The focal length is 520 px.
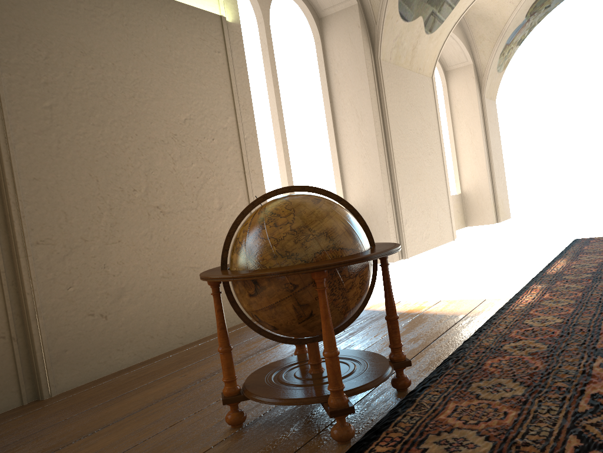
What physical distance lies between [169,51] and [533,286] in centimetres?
504

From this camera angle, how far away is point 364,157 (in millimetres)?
10738

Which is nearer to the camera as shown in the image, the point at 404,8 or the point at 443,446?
the point at 443,446

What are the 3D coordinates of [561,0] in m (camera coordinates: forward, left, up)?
(16.86, -8.39, 7.61)

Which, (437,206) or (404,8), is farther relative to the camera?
(437,206)

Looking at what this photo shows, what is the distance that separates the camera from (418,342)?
4.54m

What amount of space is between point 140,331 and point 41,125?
7.19 feet

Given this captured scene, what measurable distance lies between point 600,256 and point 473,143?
33.8ft

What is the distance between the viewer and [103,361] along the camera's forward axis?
4995mm

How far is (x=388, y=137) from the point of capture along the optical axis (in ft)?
35.6

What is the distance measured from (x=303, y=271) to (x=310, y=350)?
2.73 feet

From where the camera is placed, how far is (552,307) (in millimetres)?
4966

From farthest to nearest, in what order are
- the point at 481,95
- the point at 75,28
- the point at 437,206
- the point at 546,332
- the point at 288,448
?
1. the point at 481,95
2. the point at 437,206
3. the point at 75,28
4. the point at 546,332
5. the point at 288,448

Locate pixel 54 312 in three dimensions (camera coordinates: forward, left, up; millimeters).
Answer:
(4647, 2199, -670)

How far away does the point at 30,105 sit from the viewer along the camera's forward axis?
4646 millimetres

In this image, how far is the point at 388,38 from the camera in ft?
35.8

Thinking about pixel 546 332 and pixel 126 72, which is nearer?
pixel 546 332

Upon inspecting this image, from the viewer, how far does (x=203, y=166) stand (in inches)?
249

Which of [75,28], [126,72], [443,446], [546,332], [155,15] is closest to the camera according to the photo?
[443,446]

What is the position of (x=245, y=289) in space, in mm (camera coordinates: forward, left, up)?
(3055, 329, -306)

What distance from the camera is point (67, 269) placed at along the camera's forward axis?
4.79 metres

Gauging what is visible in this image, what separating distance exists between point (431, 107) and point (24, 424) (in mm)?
11547

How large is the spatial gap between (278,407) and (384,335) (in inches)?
68.5
